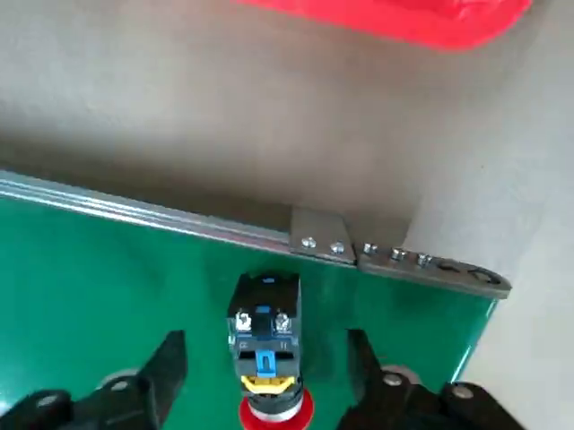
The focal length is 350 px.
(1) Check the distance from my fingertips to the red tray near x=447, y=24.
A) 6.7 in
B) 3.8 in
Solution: A)
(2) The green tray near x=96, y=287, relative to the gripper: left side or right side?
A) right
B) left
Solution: B)
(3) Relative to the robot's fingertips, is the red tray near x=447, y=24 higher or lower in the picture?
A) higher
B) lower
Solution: A)
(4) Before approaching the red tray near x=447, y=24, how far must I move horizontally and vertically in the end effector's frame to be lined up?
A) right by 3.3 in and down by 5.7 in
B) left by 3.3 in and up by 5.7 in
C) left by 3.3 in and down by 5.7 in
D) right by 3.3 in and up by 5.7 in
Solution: D)
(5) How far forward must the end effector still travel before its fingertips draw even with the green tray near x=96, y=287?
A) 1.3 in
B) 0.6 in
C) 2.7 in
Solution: A)
